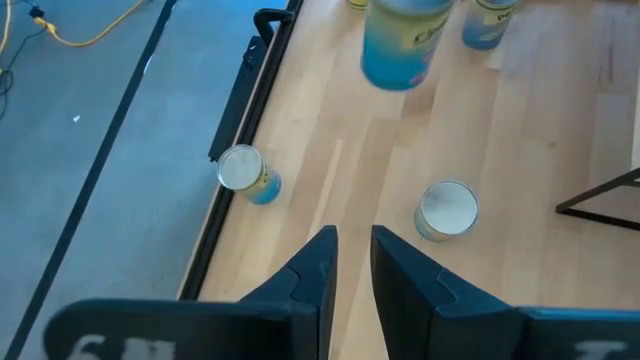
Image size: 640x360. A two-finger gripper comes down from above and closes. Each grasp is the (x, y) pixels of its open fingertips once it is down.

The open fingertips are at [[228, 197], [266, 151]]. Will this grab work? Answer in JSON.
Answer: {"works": true}

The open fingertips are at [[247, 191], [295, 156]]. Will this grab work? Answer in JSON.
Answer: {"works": false, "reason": "finger_hits_object"}

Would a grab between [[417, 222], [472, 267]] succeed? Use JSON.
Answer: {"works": false, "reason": "finger_hits_object"}

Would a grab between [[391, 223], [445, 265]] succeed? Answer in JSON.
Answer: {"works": false, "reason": "misses"}

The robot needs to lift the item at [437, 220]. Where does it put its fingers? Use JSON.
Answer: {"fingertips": [[418, 190], [472, 235]]}

